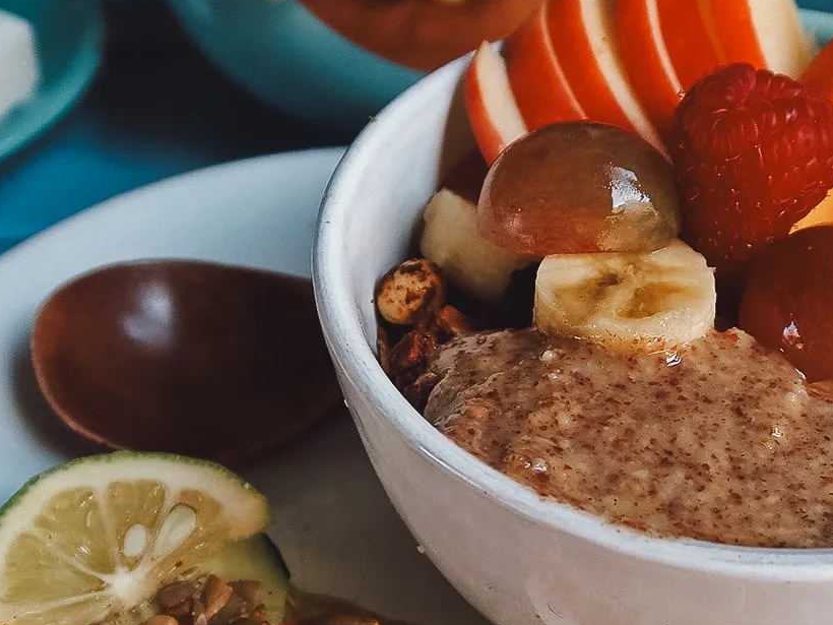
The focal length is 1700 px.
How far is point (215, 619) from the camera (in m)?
0.222
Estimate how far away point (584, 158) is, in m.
0.206
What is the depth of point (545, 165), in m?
0.207
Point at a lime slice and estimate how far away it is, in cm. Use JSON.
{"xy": [88, 552], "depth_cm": 22.5}
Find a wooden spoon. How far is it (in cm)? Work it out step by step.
Position in the image: (186, 360)
Edge pixels: (33, 345), (332, 370)
Size in the image = √((332 - 33)² + (370 - 345)²) = 300 px
Real size ≈ 4.4 cm
Distance = focal length × real size / size in the image = 1700 × 4.4 / 300 = 24.9 cm
